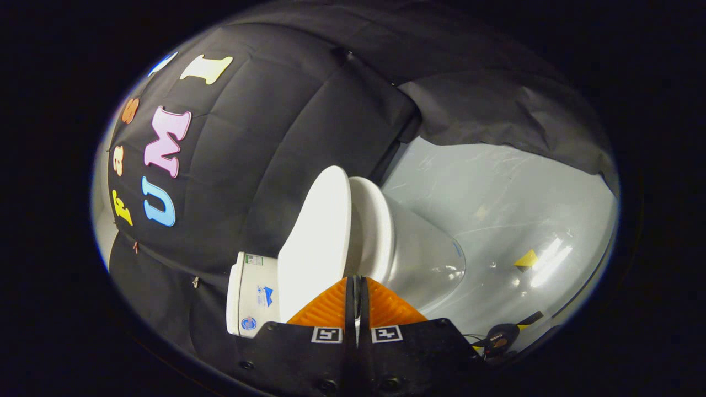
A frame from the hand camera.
From the spot at pixel (242,118), how far is the glossy pale floor at pixel (496,209)? Tell me briefly.
=> approx 0.964 metres
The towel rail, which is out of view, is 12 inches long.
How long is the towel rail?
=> The towel rail is 12 inches long.
Let me check the distance from the spot at pixel (432,100) to the spot at pixel (255,108). Tell me briefly.
=> Around 0.715 metres, point to point.
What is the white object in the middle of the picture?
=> A toilet
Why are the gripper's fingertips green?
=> The gripper's fingertips are not green; they are orange.
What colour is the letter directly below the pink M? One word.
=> Blue
